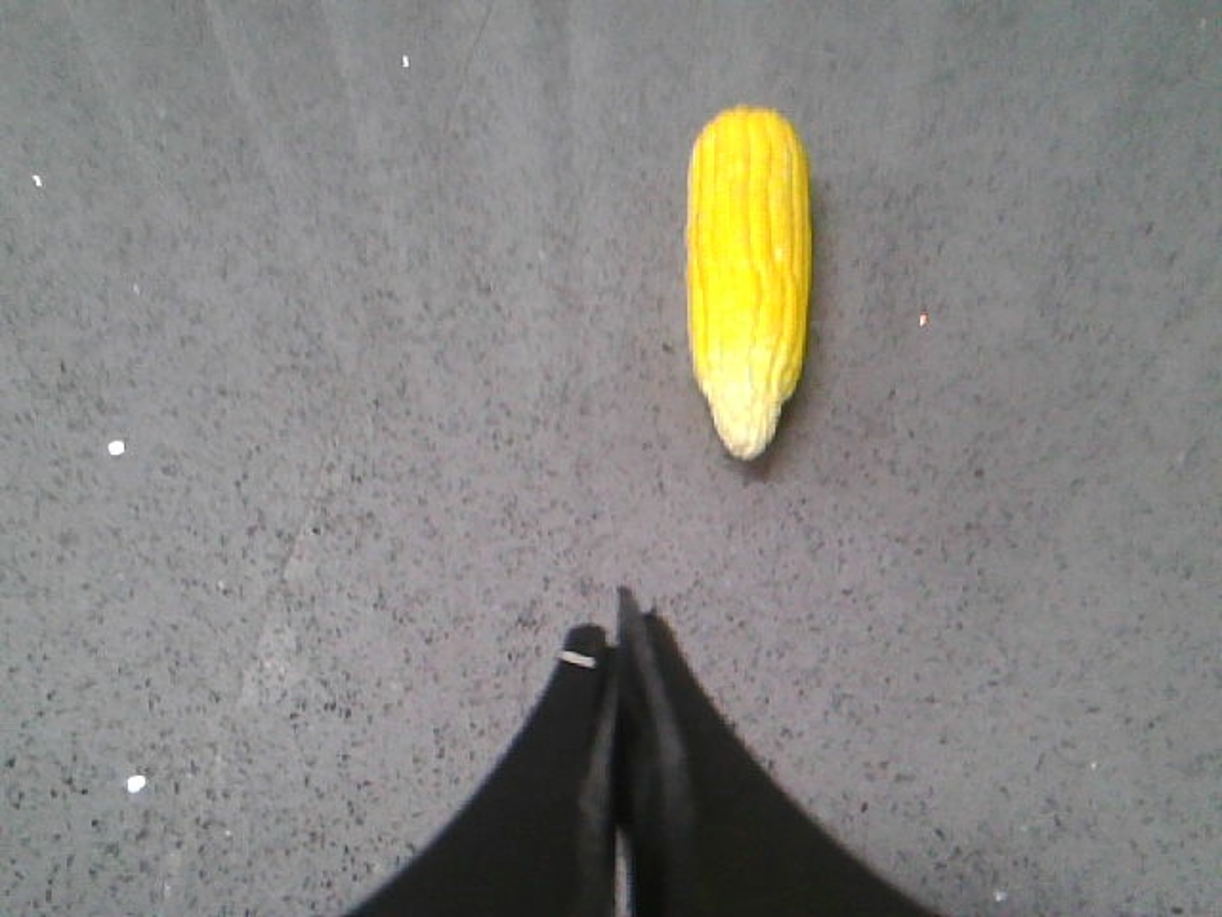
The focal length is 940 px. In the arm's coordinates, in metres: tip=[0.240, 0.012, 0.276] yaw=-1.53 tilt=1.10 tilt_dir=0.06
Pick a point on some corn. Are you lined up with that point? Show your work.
Corn: pixel (749, 182)
Spot straight below the gripper: below the image
Gap right in the image: about 0.050 m
Gap up in the image: about 0.277 m
Image right, in the arm's axes = (cos(yaw), sin(yaw)) = (cos(-1.53), sin(-1.53)) = (0.041, -0.999)
Image up, in the arm's axes = (-sin(yaw), cos(yaw)) = (0.999, 0.041)
Move = gap right * image right + gap up * image up = 0.050 * (0.041, -0.999) + 0.277 * (0.999, 0.041) = (0.279, -0.039) m
Goal = tip + move = (0.240, 0.012) + (0.279, -0.039) = (0.519, -0.027) m
Length of the move = sqrt(0.279^2 + (-0.039)^2) = 0.282 m
Lined up (within 0.02 m)? 0.282 >= 0.02, so no
